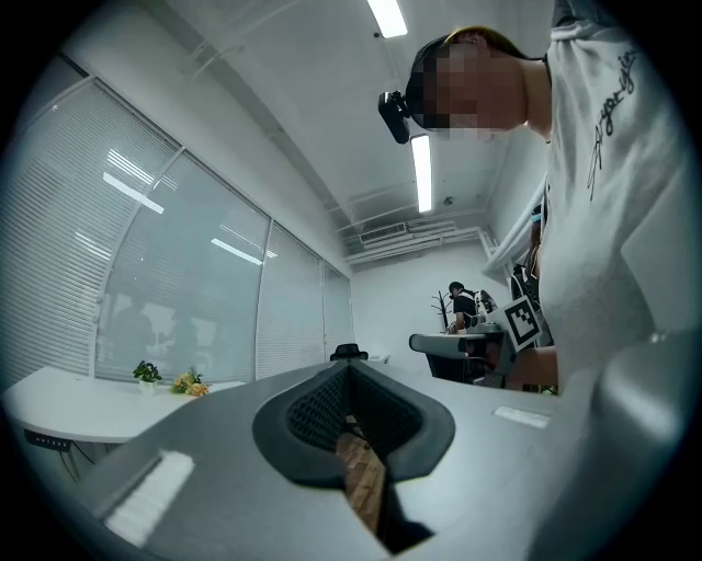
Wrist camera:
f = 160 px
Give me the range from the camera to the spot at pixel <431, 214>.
Around 9.5 feet.
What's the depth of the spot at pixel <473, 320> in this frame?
Around 0.8 feet.
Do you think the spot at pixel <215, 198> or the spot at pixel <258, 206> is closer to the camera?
That would be the spot at pixel <215, 198>.
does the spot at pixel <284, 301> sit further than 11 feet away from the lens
no
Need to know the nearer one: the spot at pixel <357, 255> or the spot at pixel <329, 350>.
I'd say the spot at pixel <329, 350>.
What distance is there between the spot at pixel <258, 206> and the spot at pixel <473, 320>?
Roughly 6.0 feet.
